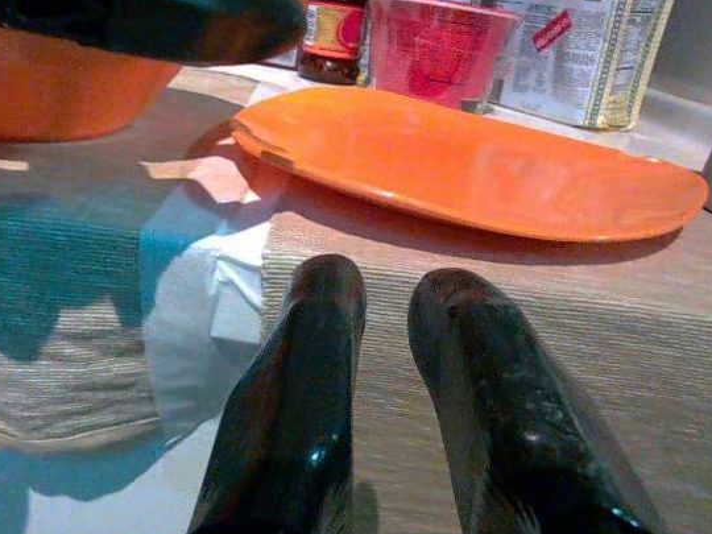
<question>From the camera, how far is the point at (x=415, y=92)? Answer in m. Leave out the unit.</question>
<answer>0.435</answer>
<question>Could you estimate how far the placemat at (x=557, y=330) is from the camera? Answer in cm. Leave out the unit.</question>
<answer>17.8</answer>
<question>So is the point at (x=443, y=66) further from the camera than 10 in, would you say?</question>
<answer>Yes</answer>
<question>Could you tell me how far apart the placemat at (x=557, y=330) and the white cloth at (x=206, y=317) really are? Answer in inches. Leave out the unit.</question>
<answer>4.6</answer>
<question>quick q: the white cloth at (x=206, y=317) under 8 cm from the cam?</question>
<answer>No</answer>
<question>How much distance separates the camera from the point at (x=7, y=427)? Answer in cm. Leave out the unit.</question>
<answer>19.9</answer>
